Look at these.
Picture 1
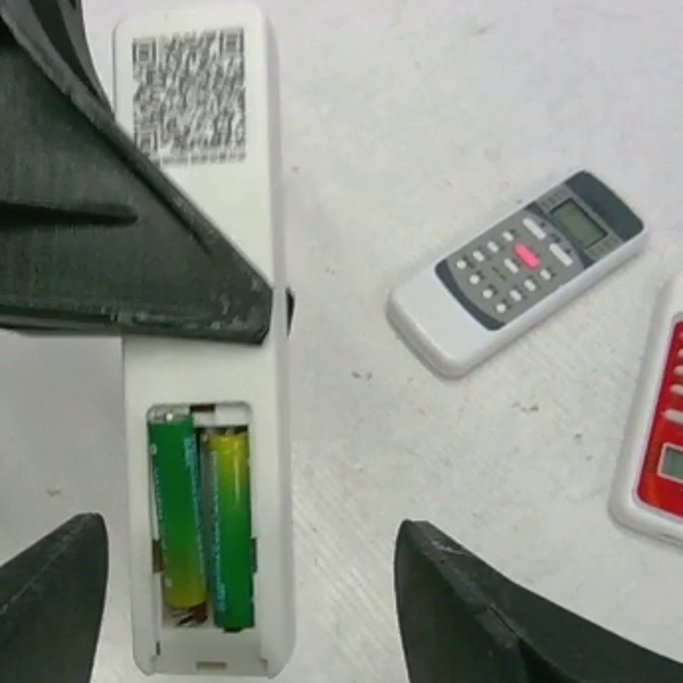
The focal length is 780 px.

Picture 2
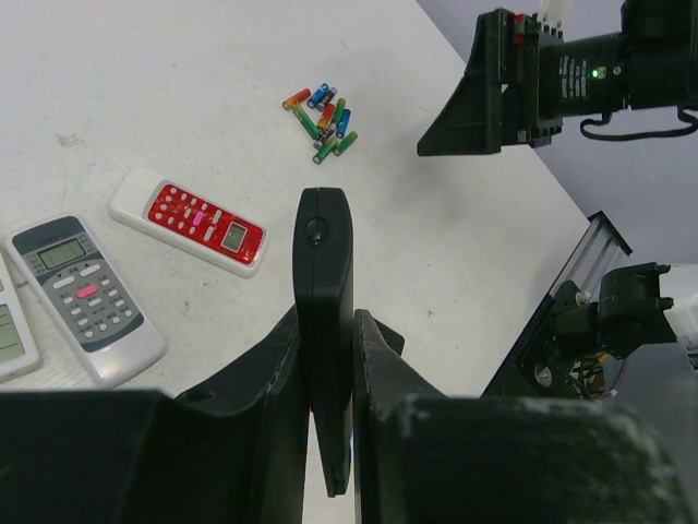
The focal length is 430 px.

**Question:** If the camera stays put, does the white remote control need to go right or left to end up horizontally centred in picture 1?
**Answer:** Left.

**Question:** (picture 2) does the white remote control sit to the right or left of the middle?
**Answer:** Left.

